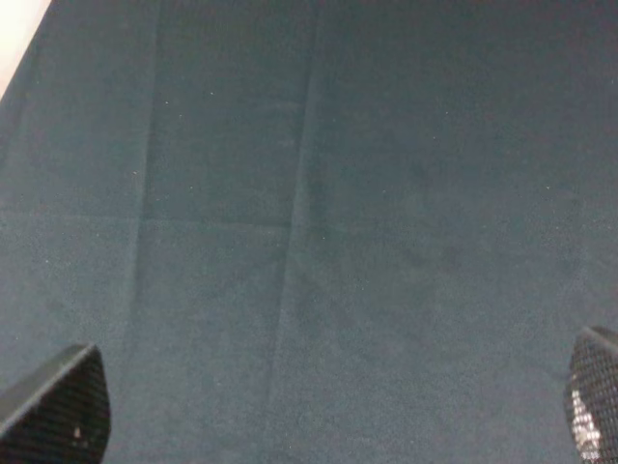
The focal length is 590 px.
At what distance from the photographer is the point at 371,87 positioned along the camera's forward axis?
48.3 cm

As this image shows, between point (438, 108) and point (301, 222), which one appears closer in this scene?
point (301, 222)

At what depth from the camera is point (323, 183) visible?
0.43 metres

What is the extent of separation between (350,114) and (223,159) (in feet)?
0.35

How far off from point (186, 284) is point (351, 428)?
13.7 centimetres

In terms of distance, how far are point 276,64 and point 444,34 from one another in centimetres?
15.2

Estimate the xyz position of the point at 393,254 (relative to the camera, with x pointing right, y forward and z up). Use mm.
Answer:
(59, 405, -17)

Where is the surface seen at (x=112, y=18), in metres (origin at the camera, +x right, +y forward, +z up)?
(-0.166, 0.505, 0.179)

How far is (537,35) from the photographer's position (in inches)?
20.56

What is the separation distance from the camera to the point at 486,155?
453mm

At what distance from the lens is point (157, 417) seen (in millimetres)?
342

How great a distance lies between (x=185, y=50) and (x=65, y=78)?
98 mm

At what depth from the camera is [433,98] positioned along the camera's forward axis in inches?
18.92

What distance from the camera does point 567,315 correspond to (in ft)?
1.27

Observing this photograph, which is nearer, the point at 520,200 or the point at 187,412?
the point at 187,412

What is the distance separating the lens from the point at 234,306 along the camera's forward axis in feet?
1.24

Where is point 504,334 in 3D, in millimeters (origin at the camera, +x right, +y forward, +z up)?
(126, 379, -68)

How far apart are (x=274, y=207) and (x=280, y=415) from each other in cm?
14.4

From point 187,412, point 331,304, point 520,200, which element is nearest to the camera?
point 187,412

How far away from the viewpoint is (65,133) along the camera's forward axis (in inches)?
17.32

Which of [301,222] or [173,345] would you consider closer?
[173,345]

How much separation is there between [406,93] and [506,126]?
0.274 feet

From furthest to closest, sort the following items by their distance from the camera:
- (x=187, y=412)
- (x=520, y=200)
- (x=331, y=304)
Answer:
(x=520, y=200) → (x=331, y=304) → (x=187, y=412)
